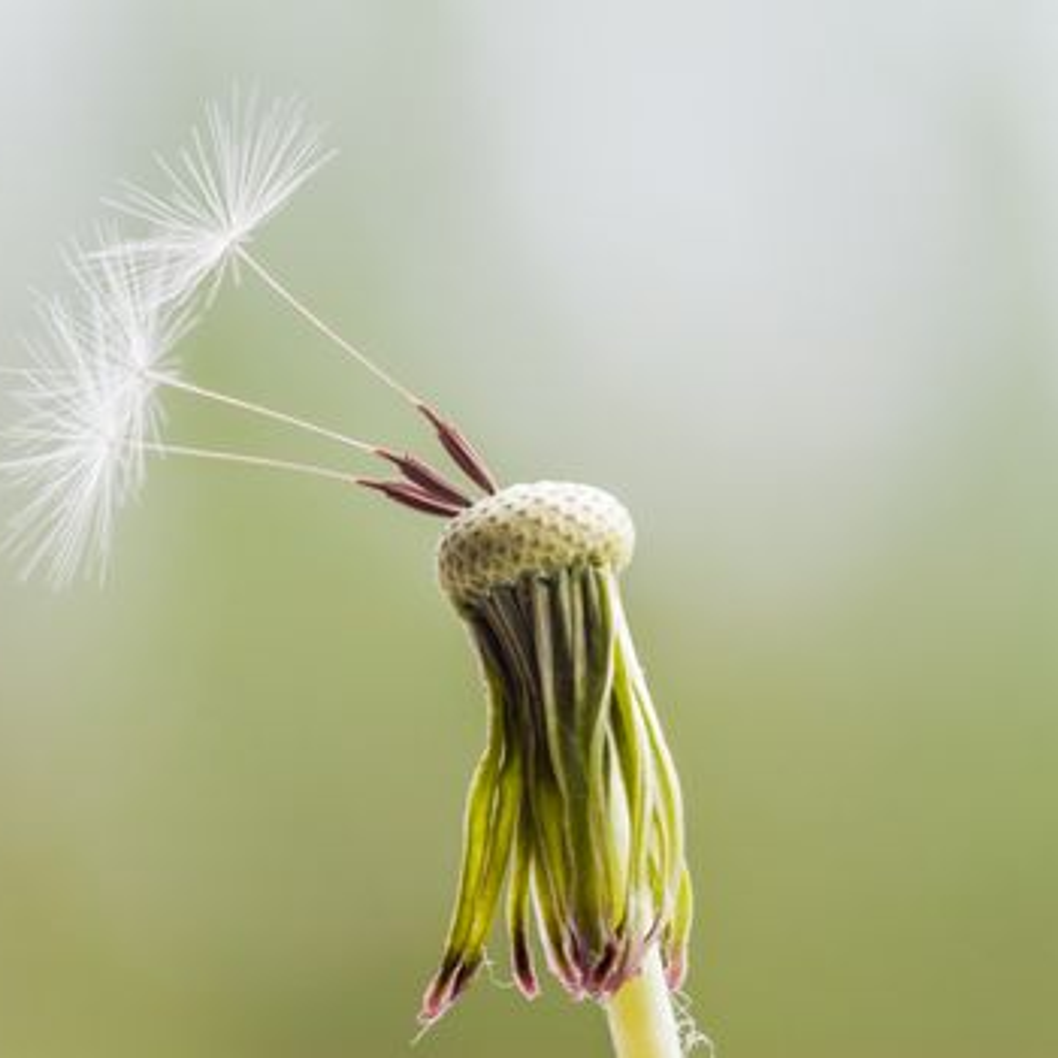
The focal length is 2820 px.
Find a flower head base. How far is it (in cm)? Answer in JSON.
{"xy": [560, 754], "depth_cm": 9.3}
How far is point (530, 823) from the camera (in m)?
0.094
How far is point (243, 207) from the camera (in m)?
0.121
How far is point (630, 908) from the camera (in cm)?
9.1
